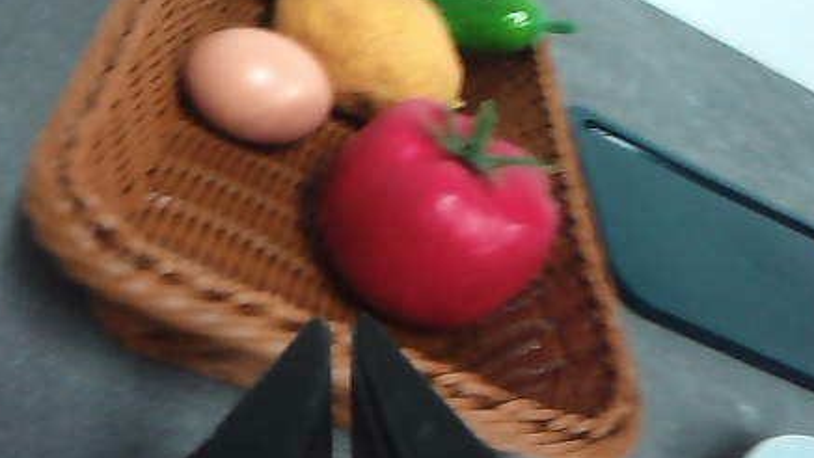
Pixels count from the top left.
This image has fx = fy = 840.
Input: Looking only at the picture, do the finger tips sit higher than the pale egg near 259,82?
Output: No.
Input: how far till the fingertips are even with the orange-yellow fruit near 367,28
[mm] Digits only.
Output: 241
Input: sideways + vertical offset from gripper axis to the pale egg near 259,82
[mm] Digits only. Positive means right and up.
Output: -32, -21
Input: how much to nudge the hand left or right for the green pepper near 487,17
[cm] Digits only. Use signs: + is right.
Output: 7.0
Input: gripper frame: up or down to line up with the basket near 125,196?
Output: down
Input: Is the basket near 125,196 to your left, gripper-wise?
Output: Yes.
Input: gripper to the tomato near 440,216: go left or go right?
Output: right
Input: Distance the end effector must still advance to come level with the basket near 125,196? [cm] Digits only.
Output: 15.3
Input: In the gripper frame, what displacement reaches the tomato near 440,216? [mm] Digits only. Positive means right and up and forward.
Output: 30, -45, 136
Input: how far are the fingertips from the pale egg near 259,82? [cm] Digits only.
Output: 20.4
